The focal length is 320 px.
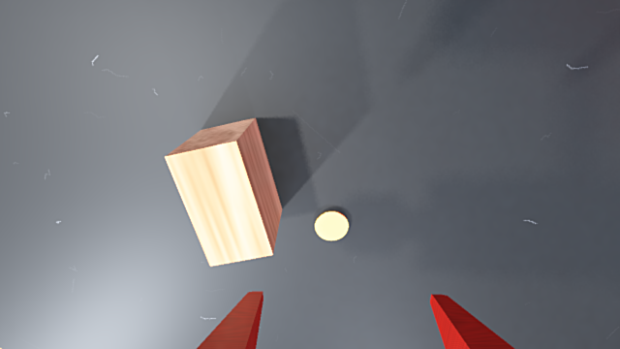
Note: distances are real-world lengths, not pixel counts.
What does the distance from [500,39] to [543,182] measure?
7.7 cm

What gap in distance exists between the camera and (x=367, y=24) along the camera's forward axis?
5.37 inches

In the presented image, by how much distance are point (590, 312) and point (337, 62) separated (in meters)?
0.21

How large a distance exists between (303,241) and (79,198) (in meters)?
0.12

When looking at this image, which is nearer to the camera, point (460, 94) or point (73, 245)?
point (460, 94)

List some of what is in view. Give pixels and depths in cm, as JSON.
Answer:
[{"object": "block", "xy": [229, 191], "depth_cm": 12.3}, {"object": "coin", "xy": [331, 225], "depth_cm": 17.1}]

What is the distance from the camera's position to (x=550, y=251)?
178mm

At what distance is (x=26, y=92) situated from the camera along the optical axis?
0.490 feet

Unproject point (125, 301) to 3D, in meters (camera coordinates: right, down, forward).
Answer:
(-0.113, 0.078, 0.196)

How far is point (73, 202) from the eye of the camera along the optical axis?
17.1 cm

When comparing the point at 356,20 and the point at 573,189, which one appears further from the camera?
the point at 573,189

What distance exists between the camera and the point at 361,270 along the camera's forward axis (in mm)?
185

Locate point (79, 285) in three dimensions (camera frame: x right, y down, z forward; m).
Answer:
(-0.138, 0.067, 0.192)

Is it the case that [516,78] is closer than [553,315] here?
Yes

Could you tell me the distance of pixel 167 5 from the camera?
0.442 feet

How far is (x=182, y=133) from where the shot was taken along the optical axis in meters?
0.16

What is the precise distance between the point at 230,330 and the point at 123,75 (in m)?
0.12

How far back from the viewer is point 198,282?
0.19 meters
